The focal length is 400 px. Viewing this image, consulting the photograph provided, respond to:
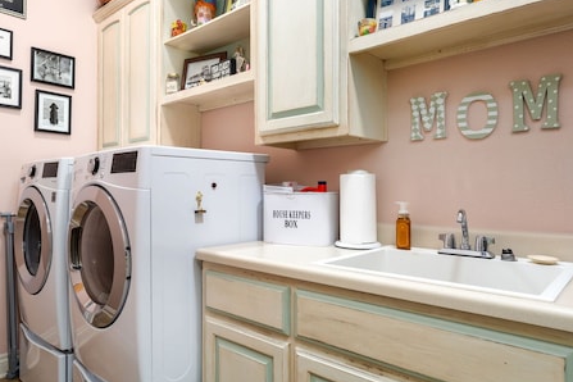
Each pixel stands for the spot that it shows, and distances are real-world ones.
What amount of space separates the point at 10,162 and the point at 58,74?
0.65 meters

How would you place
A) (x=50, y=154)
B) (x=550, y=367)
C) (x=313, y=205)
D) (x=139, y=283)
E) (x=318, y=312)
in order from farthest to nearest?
(x=50, y=154) → (x=313, y=205) → (x=139, y=283) → (x=318, y=312) → (x=550, y=367)

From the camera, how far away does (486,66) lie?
146 cm

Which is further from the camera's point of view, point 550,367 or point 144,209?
point 144,209

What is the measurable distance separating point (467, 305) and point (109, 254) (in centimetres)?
138

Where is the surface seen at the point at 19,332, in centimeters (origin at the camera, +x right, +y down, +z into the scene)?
(-156, 83, 226)

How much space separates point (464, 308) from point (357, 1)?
1.18 m

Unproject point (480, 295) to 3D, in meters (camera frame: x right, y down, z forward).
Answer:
(0.41, 0.22, 0.88)

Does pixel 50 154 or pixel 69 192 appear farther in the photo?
pixel 50 154

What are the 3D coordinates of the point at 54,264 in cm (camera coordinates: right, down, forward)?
(-110, 35, 183)

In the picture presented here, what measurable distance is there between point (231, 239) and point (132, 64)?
1401 millimetres

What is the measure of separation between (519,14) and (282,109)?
84 centimetres

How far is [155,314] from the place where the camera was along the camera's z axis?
142 centimetres

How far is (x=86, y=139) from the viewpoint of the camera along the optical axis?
8.88 feet

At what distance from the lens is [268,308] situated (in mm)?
1289

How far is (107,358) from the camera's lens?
1.52m

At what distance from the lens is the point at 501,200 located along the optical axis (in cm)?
144

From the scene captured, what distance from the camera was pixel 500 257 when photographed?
1357 millimetres

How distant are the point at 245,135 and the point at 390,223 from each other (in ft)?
3.21

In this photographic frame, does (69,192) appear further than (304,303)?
Yes

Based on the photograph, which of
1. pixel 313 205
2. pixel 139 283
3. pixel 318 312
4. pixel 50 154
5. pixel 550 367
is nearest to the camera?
pixel 550 367

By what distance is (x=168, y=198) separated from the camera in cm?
146

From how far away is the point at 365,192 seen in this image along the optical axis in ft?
5.22
